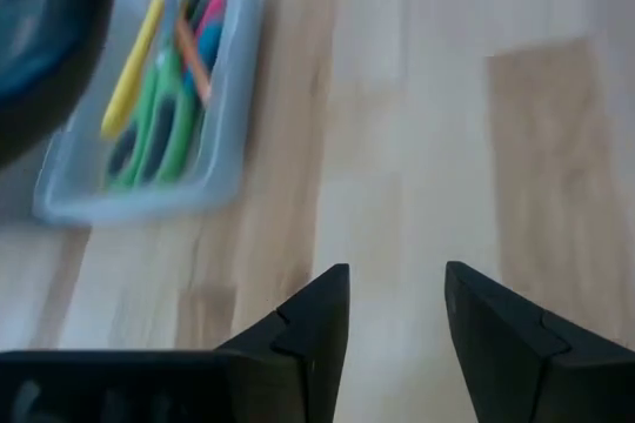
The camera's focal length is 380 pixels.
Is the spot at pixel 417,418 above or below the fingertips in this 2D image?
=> The spot at pixel 417,418 appears below the fingertips in the 2D image.
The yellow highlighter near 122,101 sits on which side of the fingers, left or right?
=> The yellow highlighter near 122,101? left.
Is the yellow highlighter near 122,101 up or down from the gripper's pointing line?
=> It's up.
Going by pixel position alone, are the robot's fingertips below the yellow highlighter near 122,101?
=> Yes.
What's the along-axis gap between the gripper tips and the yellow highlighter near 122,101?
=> Close to 17 cm.
